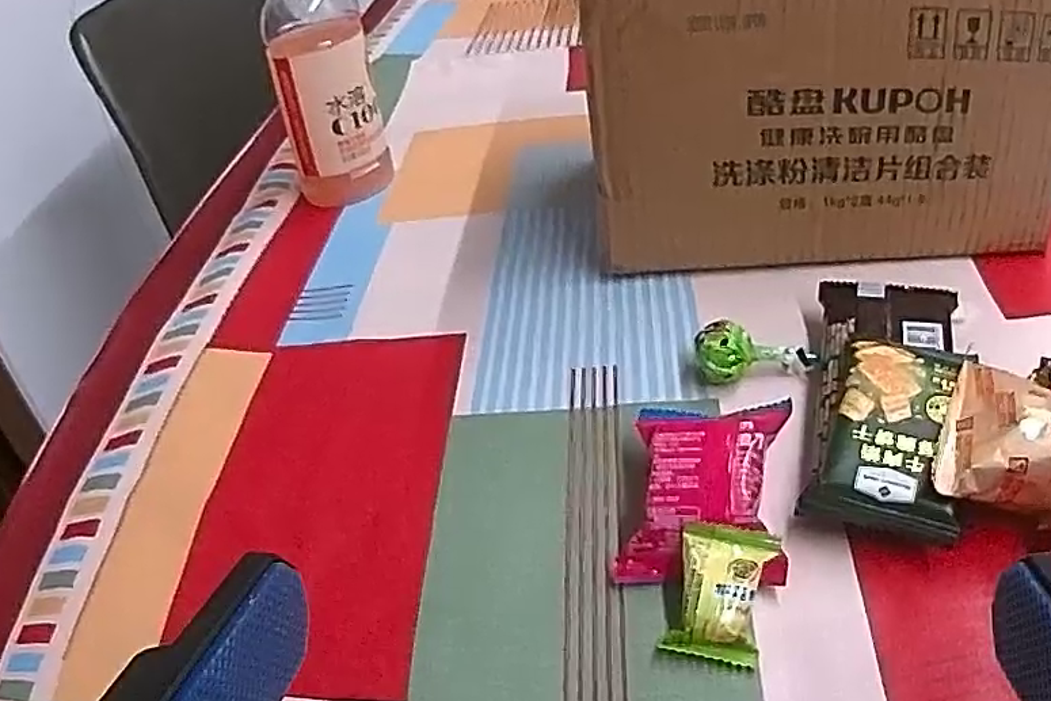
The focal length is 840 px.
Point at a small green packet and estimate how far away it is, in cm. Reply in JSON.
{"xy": [716, 590], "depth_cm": 24.5}
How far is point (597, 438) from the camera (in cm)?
32.5
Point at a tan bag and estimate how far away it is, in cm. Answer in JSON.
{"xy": [1024, 449], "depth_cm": 25.2}
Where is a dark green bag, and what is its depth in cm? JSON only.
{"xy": [883, 435], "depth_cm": 27.8}
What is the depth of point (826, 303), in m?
0.360
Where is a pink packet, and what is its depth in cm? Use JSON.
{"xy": [690, 487], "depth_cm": 26.6}
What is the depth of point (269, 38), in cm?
43.5
